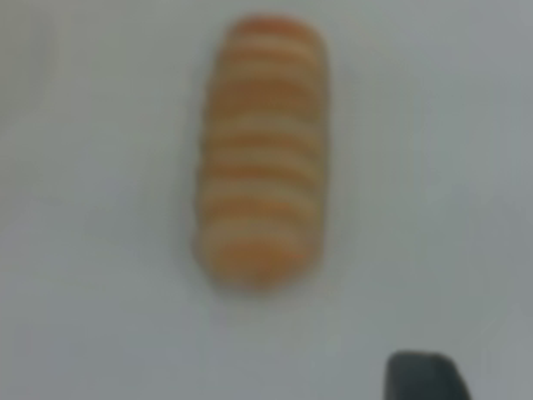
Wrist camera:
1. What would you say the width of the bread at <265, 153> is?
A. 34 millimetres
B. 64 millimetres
B
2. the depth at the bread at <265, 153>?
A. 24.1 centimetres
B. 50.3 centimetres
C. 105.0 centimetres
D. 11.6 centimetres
B
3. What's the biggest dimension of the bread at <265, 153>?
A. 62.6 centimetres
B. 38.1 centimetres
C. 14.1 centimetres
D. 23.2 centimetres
C
